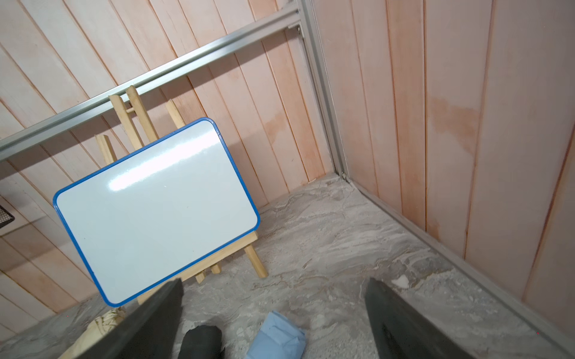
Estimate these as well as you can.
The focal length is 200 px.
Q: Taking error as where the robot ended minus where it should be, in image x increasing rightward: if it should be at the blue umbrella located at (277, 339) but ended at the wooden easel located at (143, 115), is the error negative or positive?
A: negative
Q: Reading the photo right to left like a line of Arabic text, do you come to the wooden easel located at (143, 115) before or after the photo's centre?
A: after
